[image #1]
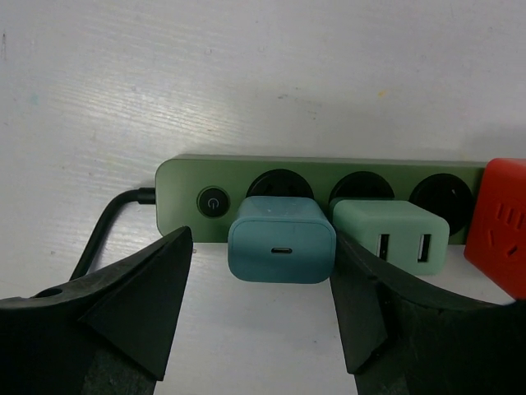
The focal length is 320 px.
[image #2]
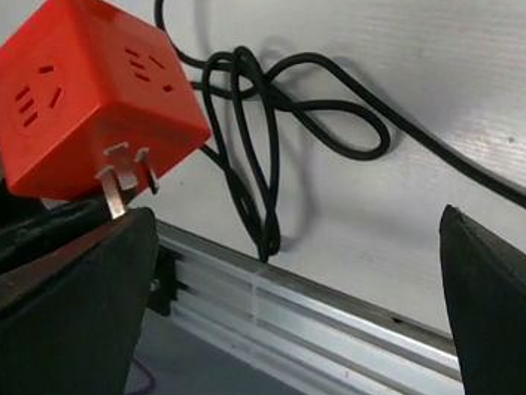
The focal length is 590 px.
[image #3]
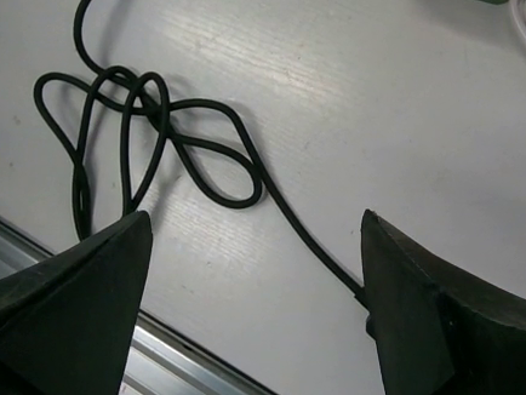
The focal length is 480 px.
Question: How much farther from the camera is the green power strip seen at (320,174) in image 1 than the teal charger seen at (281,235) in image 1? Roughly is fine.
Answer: roughly 4 cm

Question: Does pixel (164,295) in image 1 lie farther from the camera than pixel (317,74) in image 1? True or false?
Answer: false

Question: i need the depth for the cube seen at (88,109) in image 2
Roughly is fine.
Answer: roughly 20 cm

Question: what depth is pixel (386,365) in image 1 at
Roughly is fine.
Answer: roughly 8 cm

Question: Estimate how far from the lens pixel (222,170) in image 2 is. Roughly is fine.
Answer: roughly 48 cm

